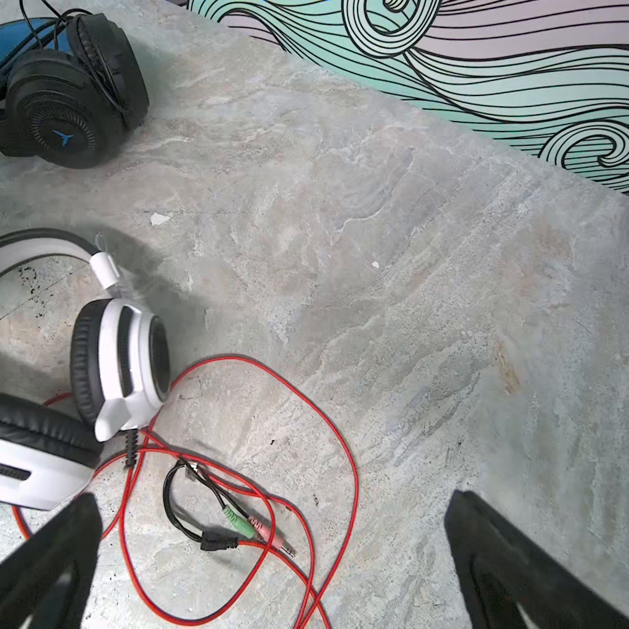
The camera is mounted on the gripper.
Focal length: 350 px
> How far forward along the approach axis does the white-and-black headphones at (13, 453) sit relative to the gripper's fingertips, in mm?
91 mm in the pointing direction.
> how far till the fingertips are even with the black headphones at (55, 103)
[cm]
31.1 cm ahead.
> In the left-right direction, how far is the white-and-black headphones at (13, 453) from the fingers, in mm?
Probably 153 mm left.
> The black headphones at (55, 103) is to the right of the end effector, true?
no
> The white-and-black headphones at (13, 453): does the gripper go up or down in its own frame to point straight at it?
It's down.
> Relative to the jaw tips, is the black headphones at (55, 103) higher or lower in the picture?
In the picture, the black headphones at (55, 103) appears higher than the jaw tips.
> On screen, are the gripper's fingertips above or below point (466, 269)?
The gripper's fingertips appear below point (466, 269) in the image.
